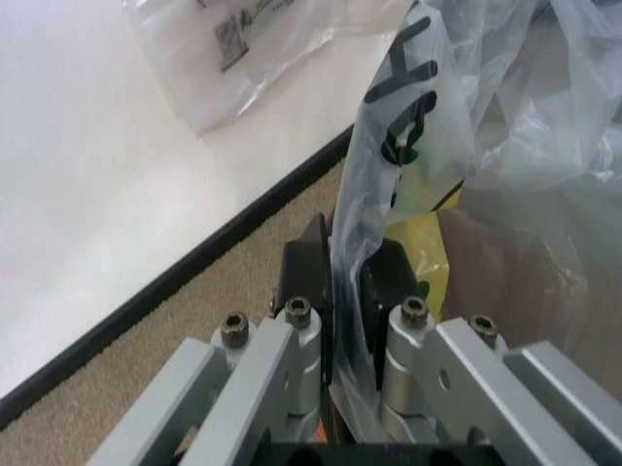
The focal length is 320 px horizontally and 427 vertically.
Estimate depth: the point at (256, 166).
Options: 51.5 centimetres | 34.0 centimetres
51.5 centimetres
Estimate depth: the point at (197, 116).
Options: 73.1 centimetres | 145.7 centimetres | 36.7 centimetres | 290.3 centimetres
36.7 centimetres
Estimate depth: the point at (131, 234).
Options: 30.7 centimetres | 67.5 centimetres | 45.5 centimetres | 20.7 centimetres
45.5 centimetres
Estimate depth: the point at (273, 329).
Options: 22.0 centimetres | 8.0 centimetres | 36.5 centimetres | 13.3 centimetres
8.0 centimetres
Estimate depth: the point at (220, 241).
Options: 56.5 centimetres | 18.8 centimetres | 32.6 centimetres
56.5 centimetres
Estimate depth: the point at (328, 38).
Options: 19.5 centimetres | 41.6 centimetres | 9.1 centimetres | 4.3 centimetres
41.6 centimetres
